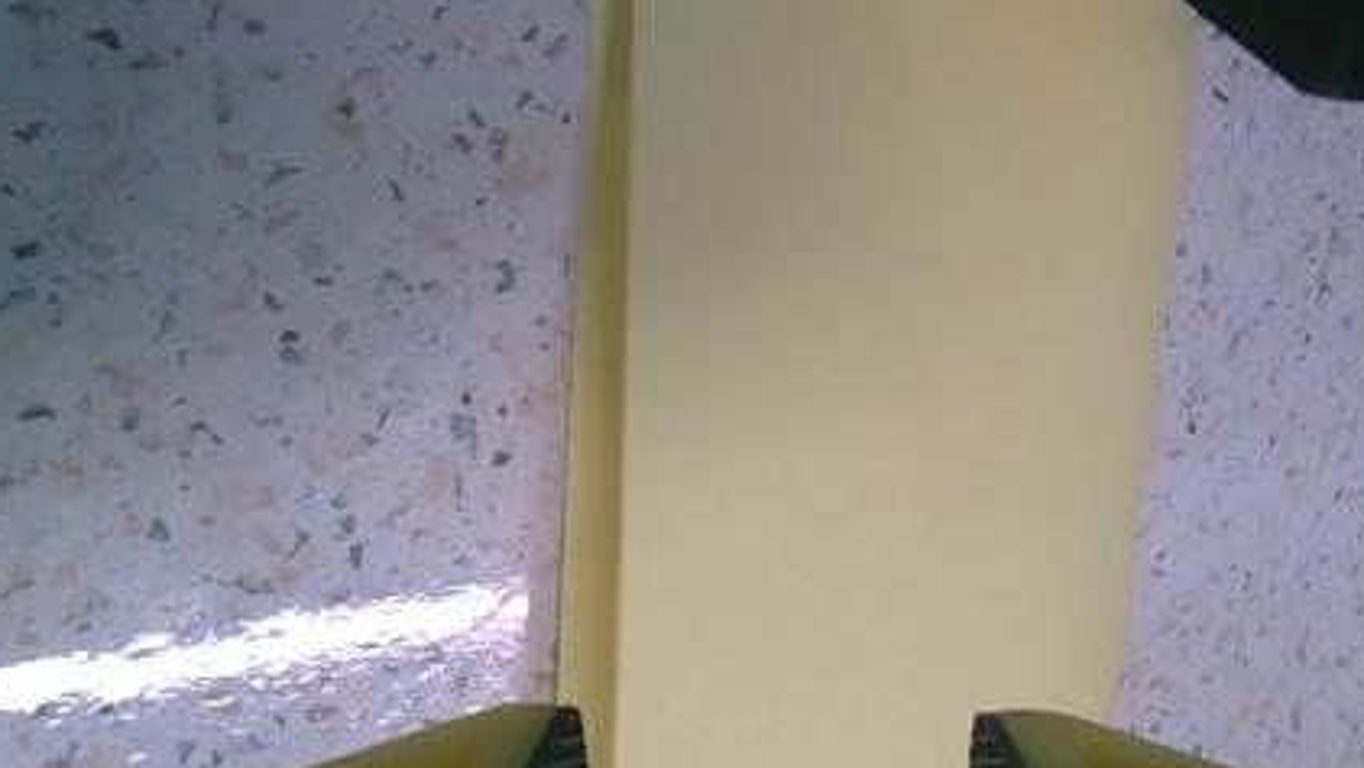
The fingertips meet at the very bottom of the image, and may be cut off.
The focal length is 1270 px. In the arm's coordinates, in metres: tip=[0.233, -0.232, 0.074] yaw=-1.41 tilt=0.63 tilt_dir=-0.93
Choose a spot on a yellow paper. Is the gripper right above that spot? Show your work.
Yellow paper: at (895, 225)
Spot straight below the gripper: (477, 504)
Gap right in the image ≈ 0.055 m
Gap up in the image ≈ 0.030 m
Image right, in the arm's axes = (cos(yaw), sin(yaw)) = (cos(-1.41), sin(-1.41)) = (0.160, -0.987)
Image up, in the arm's axes = (-sin(yaw), cos(yaw)) = (0.987, 0.160)
Move = gap right × image right + gap up × image up = 0.055 × (0.160, -0.987) + 0.030 × (0.987, 0.160) = (0.038, -0.049) m
New position = tip + move = (0.233, -0.232) + (0.038, -0.049) = (0.271, -0.281) m
Length of the move = √(0.038² + (-0.049)²) = 0.062 m
Lined up (within 0.02 m)? 0.062 ≥ 0.02, so no
